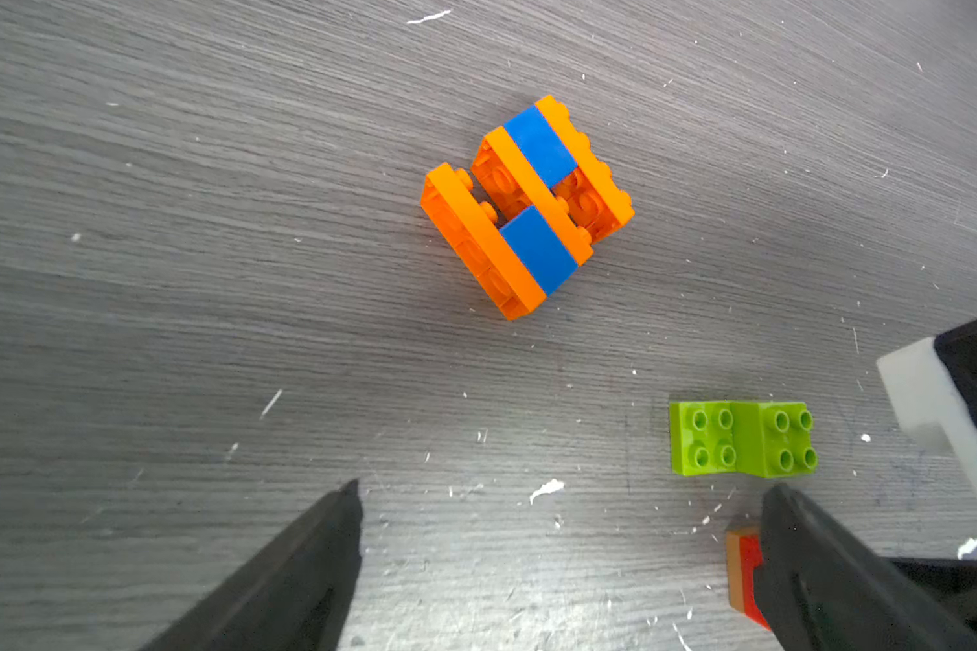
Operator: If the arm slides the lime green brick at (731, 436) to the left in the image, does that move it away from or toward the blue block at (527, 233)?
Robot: Toward.
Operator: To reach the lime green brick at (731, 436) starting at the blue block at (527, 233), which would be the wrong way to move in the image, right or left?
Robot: Left.
